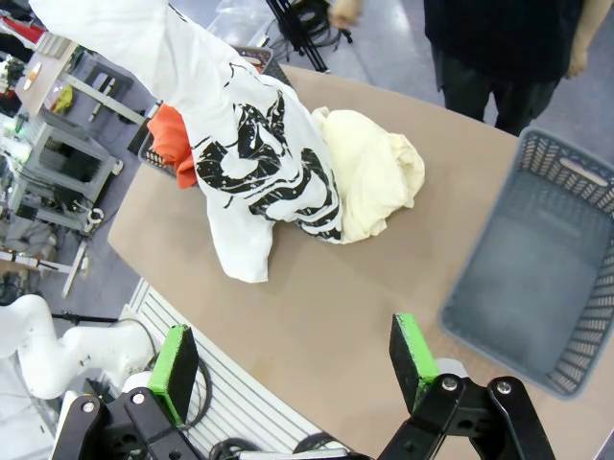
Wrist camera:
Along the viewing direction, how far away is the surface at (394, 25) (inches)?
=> 65.3 inches
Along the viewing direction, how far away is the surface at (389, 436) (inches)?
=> 19.4 inches
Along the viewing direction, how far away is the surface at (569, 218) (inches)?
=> 17.4 inches
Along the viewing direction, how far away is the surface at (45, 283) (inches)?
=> 97.7 inches
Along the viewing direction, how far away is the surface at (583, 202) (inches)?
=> 17.1 inches
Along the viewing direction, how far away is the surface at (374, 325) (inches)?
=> 21.4 inches
